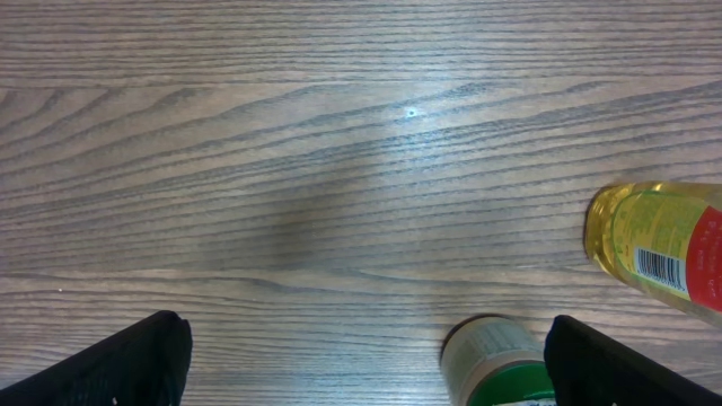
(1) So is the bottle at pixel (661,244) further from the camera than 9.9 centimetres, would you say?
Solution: Yes.
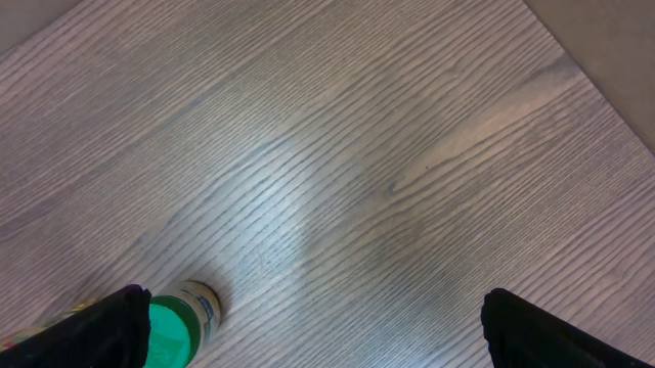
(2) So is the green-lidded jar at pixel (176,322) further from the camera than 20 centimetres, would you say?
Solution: Yes.
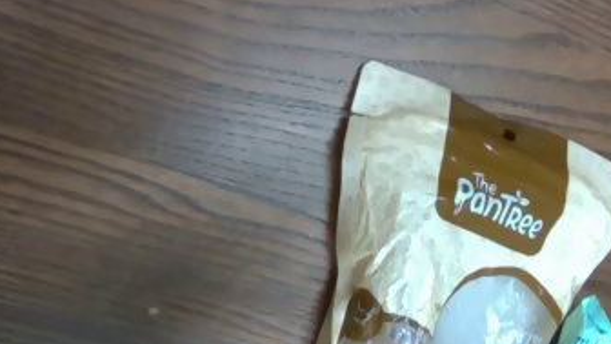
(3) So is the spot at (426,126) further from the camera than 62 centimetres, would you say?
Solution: No.
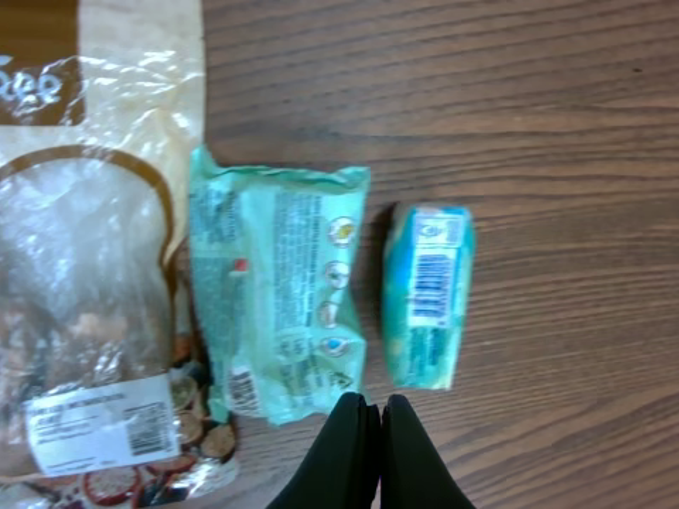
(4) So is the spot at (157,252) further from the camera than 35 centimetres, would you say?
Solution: No.
